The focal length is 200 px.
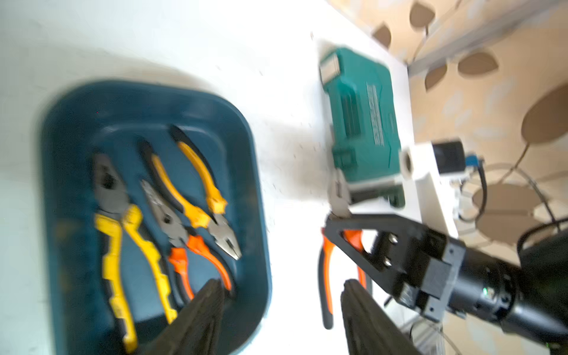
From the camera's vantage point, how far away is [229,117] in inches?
8.91

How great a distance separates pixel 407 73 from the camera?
696 millimetres

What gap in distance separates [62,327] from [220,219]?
139 millimetres

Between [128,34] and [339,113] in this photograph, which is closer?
[128,34]

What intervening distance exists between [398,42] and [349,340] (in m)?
0.752

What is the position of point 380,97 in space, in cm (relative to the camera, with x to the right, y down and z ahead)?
(20.9, -15.8, 42.6)

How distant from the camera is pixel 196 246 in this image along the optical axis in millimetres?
222

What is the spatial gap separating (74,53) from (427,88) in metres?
0.862

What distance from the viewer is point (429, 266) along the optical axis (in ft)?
0.517

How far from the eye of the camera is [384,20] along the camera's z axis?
0.531 metres

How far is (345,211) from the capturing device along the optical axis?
0.208m

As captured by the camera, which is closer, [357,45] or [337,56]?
[337,56]

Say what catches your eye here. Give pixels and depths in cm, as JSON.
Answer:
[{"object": "green case", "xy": [362, 123], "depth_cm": 37.8}, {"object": "dark blue storage box", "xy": [148, 101], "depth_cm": 19.1}]

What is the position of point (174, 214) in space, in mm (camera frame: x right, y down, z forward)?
(-120, 40, 219)

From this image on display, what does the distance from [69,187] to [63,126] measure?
0.170ft

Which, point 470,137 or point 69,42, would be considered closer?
point 69,42

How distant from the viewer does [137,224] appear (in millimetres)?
202

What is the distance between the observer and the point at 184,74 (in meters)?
0.255
